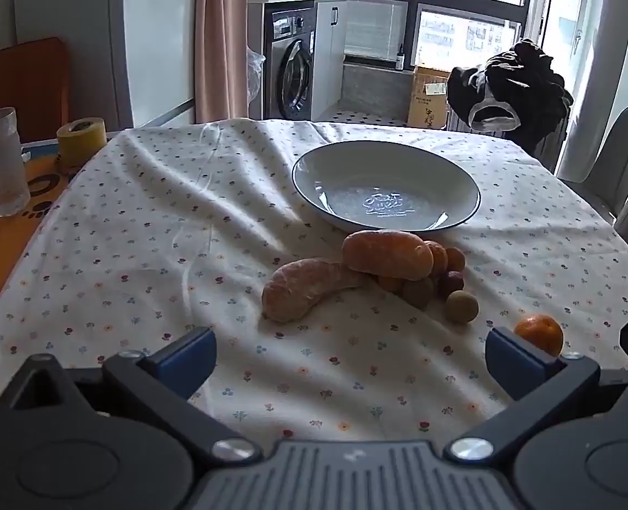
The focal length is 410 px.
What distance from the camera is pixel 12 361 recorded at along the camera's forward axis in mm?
258

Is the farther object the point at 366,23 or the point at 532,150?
the point at 366,23

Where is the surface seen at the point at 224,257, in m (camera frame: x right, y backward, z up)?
(-0.084, -0.375, -0.003)

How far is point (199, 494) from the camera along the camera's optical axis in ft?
0.168

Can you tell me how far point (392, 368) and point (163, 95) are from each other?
1.132 metres

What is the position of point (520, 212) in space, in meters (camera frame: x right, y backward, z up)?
(0.258, -0.463, 0.052)

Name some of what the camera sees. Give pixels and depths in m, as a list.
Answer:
- white plate [314,164]: 0.468 m
- whole mandarin [538,331]: 0.264 m
- yellow tape roll [81,137]: 0.513 m

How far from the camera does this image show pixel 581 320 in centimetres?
31.7

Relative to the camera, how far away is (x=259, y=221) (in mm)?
426

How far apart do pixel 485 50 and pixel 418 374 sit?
2931 mm

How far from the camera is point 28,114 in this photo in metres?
0.889

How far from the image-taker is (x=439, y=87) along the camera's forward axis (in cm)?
236.7

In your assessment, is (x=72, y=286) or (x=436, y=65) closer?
(x=72, y=286)

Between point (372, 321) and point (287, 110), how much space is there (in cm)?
188.3

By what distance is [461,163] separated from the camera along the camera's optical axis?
0.566 metres

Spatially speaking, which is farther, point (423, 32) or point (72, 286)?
point (423, 32)

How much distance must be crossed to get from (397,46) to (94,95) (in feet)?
7.777

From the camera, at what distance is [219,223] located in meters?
0.414
